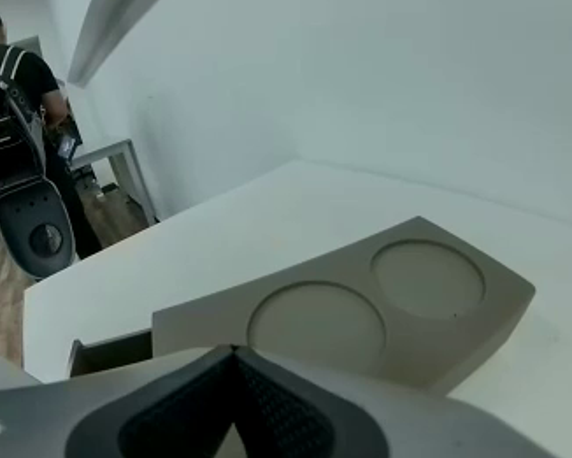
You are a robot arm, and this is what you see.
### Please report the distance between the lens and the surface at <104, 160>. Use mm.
The depth is 2911 mm.

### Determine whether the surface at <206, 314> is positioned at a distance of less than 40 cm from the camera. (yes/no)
yes

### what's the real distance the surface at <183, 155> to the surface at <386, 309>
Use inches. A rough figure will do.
About 44 in, straight-line.

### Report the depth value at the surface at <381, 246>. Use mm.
Its depth is about 214 mm.

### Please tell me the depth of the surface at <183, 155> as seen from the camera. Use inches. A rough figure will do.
42 in or so.

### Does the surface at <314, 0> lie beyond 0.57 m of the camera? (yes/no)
no

